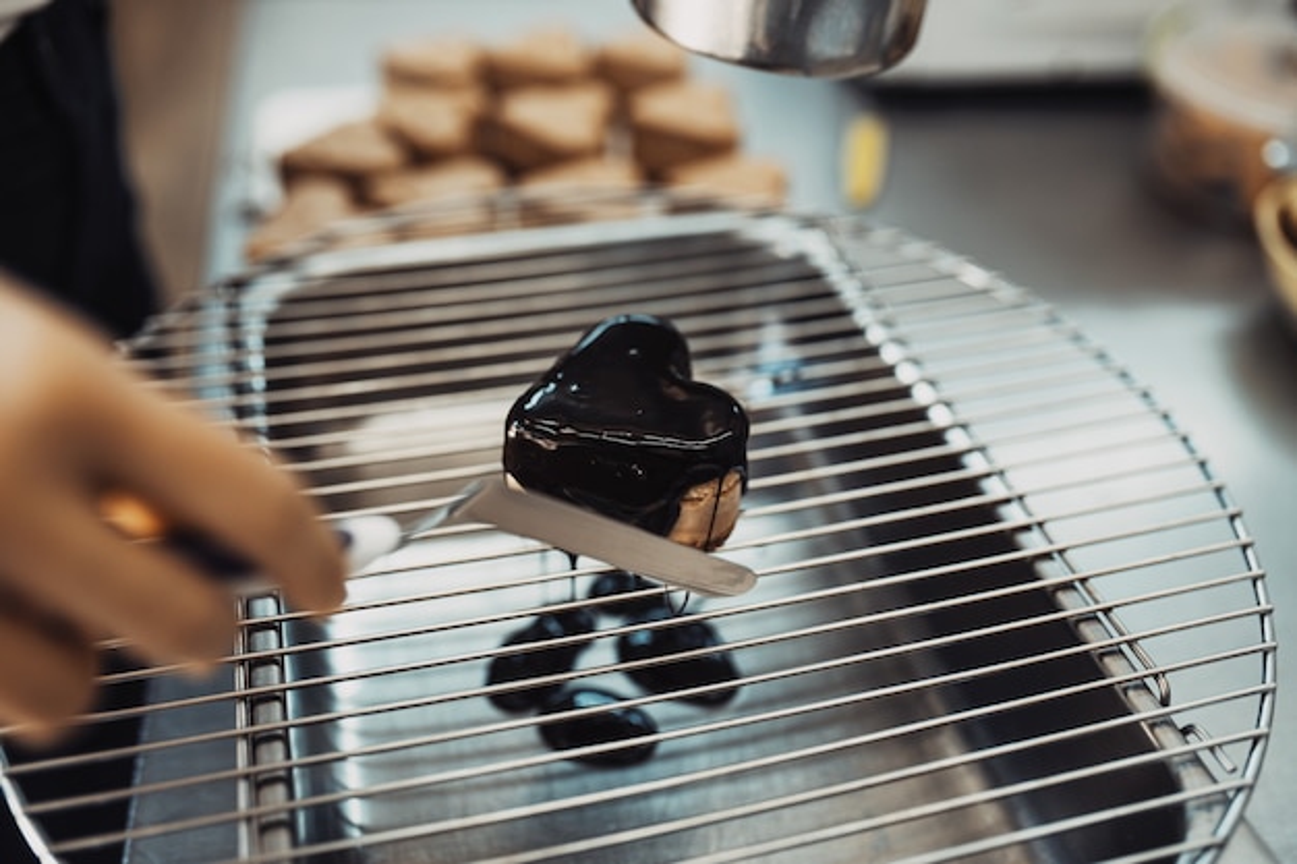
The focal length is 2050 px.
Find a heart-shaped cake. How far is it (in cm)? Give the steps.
Location: (632, 434)
Edge pixels: (535, 382), (742, 492)
Apparent size = sqrt((742 - 535)^2 + (492 - 382)^2) = 234 px
True size ≈ 6.5 cm
Distance = focal length * true size / apparent size = 2050 * 6.5 / 234 = 56.9 cm
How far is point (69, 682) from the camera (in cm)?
43.7
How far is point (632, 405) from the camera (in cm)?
57.5
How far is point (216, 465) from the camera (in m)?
0.42
